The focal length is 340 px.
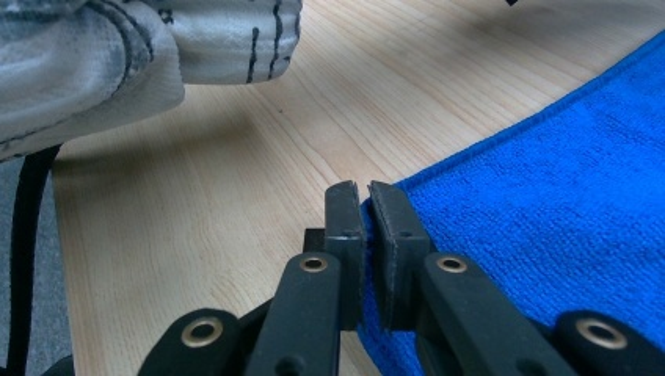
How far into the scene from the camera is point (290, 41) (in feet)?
0.464

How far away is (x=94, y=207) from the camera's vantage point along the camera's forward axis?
6.28 inches

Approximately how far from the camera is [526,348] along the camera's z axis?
4.7cm

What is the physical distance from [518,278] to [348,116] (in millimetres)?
109

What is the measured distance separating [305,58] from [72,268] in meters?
0.160

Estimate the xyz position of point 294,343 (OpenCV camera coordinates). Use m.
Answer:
(-0.006, 0.023, 0.050)

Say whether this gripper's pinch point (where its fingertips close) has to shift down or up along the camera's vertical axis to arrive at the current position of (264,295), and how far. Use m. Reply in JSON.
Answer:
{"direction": "down", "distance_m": 0.033}

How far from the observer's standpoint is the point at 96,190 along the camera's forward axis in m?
0.165

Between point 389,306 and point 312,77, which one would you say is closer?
point 389,306

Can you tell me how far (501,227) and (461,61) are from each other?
114mm

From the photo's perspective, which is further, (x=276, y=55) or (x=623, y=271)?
(x=276, y=55)

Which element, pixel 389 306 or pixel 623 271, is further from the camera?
pixel 623 271

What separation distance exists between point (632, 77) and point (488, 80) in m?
0.068

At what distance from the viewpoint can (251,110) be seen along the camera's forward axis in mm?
186

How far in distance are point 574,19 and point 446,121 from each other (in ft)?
0.385

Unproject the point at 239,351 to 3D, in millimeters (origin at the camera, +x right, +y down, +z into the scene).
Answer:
(-15, 26, 55)

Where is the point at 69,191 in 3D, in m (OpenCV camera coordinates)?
(-0.129, 0.002, 0.167)

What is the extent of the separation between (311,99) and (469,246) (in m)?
0.115

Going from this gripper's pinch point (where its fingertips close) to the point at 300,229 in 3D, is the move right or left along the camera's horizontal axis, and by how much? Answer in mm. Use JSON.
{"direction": "left", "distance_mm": 22}

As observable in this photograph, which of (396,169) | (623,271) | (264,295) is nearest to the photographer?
(623,271)

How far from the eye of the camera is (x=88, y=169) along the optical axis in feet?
0.571

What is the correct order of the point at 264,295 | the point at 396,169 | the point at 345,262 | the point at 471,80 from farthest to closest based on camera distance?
the point at 471,80 > the point at 396,169 > the point at 264,295 > the point at 345,262

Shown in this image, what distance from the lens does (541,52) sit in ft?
0.614

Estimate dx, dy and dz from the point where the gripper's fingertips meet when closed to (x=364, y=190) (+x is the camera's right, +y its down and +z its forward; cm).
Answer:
(0.5, -0.5, 3.5)

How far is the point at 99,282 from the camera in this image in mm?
136

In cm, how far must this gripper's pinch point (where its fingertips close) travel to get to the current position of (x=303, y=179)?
4.9

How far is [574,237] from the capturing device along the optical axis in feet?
0.352
